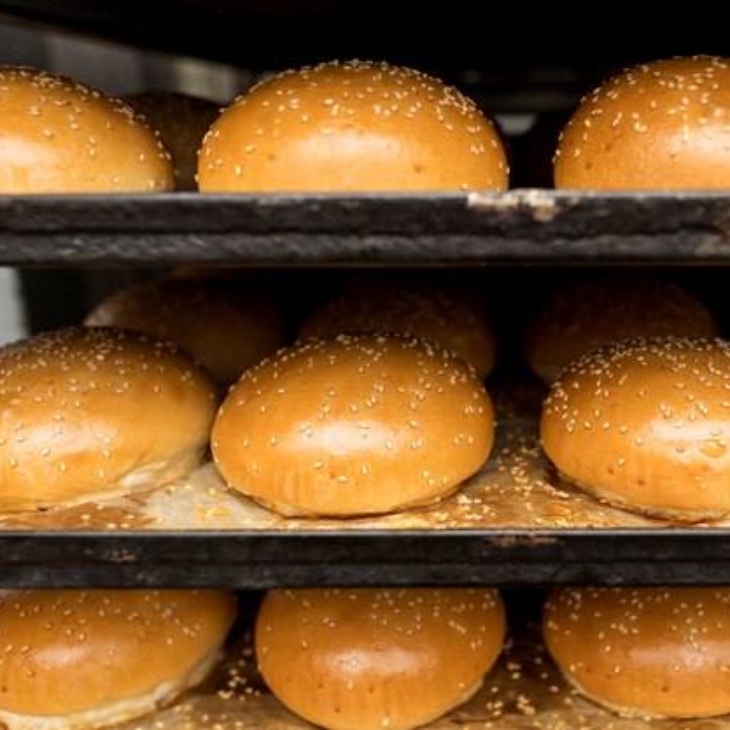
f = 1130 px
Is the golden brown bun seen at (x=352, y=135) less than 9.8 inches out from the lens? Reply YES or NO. NO
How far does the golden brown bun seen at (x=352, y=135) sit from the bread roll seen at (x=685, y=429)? 6.3 inches
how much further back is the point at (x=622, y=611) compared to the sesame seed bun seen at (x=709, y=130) 2.8 inches
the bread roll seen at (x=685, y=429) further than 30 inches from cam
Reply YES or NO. NO
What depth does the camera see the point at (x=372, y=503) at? 16.4 inches
